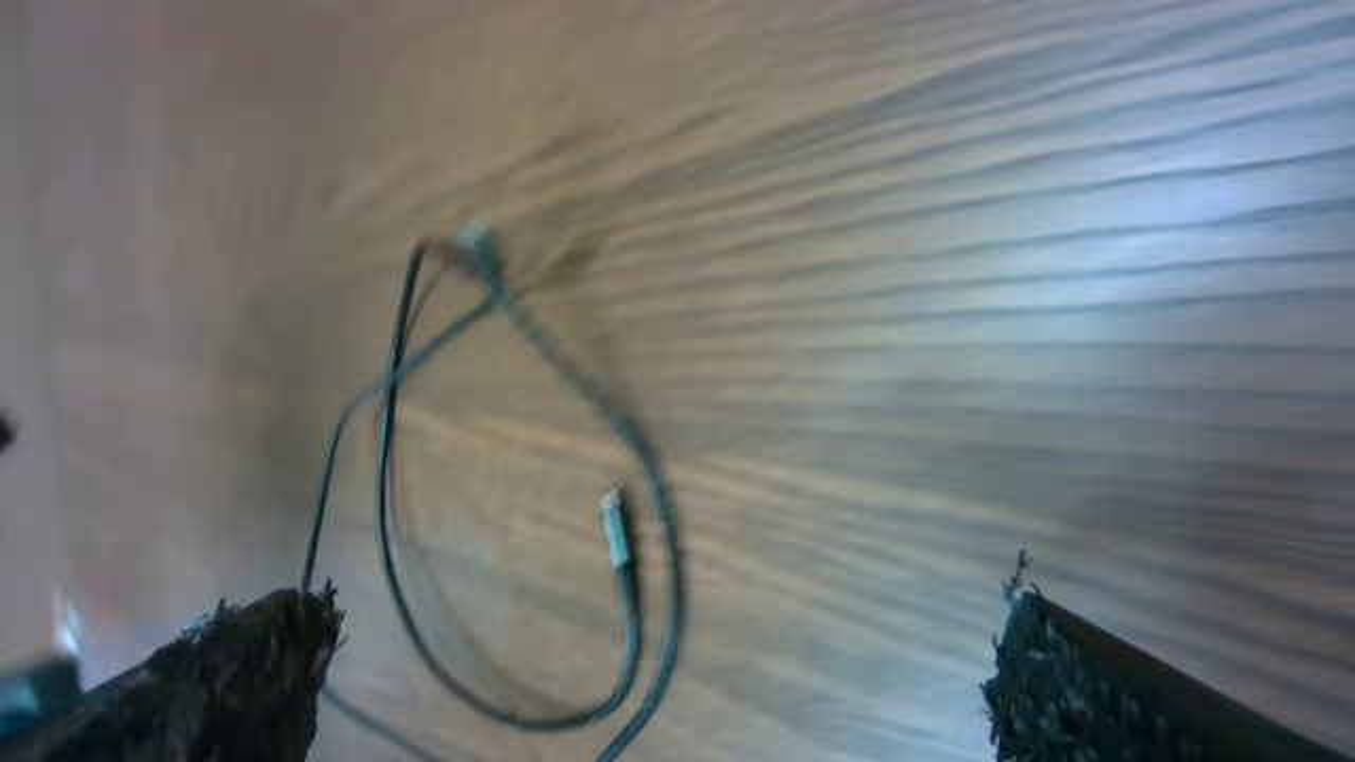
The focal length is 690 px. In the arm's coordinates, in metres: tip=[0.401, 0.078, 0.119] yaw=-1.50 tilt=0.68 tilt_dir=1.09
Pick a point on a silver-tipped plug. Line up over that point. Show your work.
Silver-tipped plug: pixel (615, 504)
Going straight down, the gripper lands at: (923, 465)
Offset right in the image ≈ -0.117 m
Offset up in the image ≈ -0.031 m
Image right, in the arm's axes = (cos(yaw), sin(yaw)) = (cos(-1.50), sin(-1.50)) = (0.071, -0.997)
Image up, in the arm's axes = (-sin(yaw), cos(yaw)) = (0.997, 0.071)
Move = offset right × image right + offset up × image up = -0.117 × (0.071, -0.997) + (-0.031) × (0.997, 0.071) = (-0.039, 0.114) m
Target = tip + move = (0.401, 0.078) + (-0.039, 0.114) = (0.362, 0.192) m
Distance to move = √((-0.039)² + 0.114²) = 0.120 m
Already lined up (within 0.02 m)? 0.120 ≥ 0.02, so no
